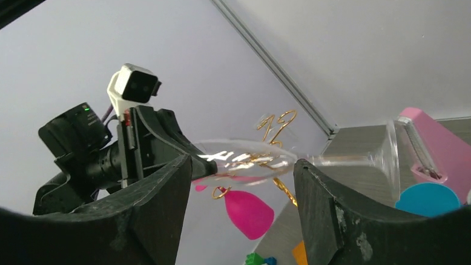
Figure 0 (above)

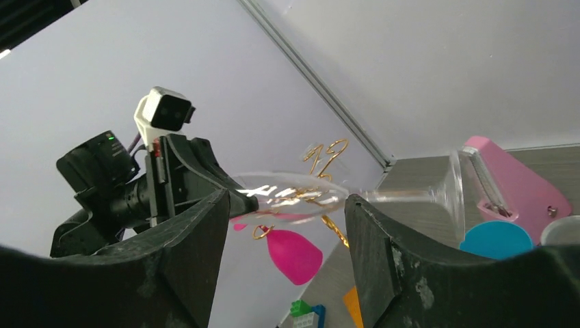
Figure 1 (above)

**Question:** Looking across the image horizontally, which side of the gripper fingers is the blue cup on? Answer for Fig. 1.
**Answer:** right

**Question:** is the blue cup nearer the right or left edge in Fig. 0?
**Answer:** right

